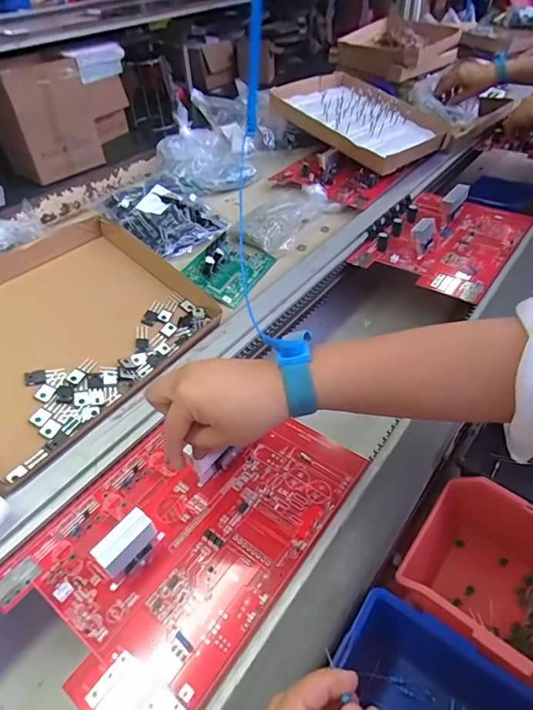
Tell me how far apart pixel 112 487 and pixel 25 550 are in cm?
8.4

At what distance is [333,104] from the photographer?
956 mm

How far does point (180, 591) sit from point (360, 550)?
0.480 ft

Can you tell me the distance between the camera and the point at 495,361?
0.296 metres

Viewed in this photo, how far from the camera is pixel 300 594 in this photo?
0.335 m

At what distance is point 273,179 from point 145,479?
662 mm

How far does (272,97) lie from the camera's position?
3.067ft

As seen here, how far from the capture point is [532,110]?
850mm

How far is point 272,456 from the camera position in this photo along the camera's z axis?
438 mm

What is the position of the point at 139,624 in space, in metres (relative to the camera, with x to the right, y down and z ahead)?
(-0.095, 0.203, 0.337)

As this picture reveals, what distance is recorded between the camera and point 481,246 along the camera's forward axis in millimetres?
703

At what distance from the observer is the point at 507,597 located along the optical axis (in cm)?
37.9

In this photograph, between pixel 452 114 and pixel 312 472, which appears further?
pixel 452 114

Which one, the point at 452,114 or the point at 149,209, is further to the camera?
the point at 452,114

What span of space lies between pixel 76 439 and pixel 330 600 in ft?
0.936

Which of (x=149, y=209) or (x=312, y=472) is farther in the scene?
(x=149, y=209)

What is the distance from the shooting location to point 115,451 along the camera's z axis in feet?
1.450

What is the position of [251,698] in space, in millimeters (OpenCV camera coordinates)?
(-10, 225, 294)

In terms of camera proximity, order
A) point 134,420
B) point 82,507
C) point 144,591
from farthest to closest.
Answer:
1. point 134,420
2. point 82,507
3. point 144,591

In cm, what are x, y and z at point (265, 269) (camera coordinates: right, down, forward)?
(-0.2, -13.2, 69.3)

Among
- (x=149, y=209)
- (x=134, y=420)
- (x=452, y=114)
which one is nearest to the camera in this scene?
(x=134, y=420)

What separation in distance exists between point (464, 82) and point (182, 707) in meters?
1.242

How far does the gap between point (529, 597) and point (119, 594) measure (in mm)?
339
